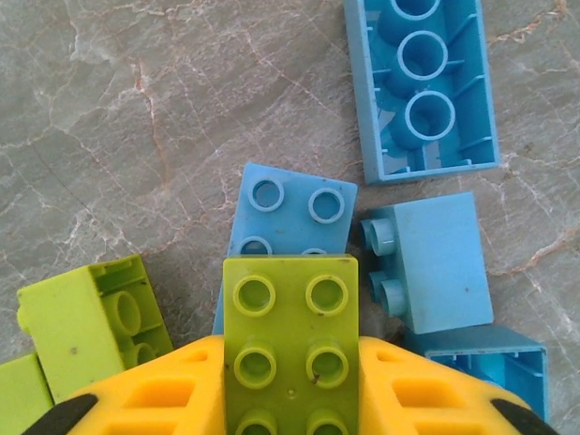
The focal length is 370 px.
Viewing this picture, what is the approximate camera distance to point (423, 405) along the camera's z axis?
7.2 centimetres

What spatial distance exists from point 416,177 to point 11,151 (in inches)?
5.08

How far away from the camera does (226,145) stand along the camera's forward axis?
0.394 ft

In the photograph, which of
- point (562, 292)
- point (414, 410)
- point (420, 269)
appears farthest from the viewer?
point (562, 292)

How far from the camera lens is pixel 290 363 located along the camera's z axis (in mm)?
82

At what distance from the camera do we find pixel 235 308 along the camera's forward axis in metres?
0.08

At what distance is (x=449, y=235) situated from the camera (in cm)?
8.7

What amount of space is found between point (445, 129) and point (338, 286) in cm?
5.0

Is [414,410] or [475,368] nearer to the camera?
[414,410]

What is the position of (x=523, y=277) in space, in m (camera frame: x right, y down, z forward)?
(0.075, 0.019, 0.119)

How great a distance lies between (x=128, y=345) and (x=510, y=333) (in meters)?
0.11

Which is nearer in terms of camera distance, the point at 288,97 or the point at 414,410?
the point at 414,410

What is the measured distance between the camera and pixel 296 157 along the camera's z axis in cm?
12.0

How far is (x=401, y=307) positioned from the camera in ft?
0.30

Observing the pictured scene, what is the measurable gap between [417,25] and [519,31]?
1.78 inches

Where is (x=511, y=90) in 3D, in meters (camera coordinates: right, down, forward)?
(0.072, -0.041, 0.119)

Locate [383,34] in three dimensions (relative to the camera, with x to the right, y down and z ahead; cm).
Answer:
(2.8, -5.5, 11.2)

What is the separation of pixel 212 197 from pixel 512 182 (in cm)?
9.7

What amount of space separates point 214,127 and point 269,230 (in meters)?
0.04

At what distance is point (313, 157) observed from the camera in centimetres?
12.0

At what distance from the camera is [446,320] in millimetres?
87

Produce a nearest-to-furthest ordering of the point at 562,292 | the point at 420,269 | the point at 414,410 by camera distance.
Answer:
the point at 414,410
the point at 420,269
the point at 562,292
